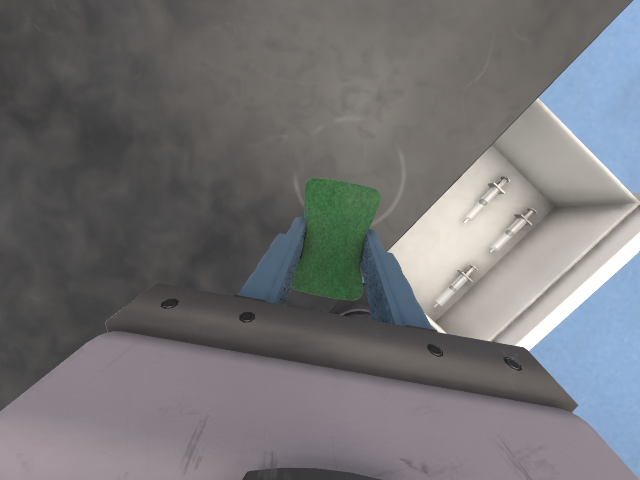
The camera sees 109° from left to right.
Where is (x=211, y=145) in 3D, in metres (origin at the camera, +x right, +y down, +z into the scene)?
(-0.123, -0.107, 0.261)

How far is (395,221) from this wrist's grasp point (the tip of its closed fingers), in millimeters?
94

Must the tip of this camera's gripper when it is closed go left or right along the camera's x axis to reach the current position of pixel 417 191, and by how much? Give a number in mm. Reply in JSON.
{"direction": "right", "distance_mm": 97}

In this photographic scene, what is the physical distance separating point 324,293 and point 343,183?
92mm

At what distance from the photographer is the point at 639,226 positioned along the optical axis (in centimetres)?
29.2

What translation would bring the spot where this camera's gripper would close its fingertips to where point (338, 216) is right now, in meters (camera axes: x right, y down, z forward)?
(0.003, -0.015, -0.019)

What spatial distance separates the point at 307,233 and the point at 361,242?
4.5 centimetres

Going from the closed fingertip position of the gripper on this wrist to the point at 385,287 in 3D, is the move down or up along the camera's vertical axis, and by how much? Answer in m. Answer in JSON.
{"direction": "down", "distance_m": 0.029}

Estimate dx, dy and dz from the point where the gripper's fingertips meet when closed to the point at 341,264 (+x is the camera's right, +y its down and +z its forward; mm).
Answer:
(5, 24, -17)

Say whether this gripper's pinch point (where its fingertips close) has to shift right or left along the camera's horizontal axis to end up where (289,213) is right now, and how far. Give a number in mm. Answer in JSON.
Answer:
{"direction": "left", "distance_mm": 48}

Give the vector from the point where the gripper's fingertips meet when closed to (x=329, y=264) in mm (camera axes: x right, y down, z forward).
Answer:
(-5, 24, -17)

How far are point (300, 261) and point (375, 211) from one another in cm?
7.4

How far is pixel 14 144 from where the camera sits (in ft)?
0.877

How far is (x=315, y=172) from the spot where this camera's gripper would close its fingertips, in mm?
91

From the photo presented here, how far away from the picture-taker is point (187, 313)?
0.068 m

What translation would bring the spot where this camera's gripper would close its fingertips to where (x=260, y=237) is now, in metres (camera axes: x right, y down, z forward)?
(-0.082, 0.001, 0.061)

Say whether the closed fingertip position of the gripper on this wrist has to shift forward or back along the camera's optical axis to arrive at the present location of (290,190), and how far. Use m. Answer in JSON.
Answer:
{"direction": "forward", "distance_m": 0.055}

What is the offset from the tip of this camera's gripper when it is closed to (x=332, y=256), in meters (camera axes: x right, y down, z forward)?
(-0.002, 0.018, -0.017)

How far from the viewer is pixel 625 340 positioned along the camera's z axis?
1.093 meters

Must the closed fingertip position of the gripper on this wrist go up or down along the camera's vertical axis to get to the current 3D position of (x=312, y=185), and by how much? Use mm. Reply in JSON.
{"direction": "up", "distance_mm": 40}
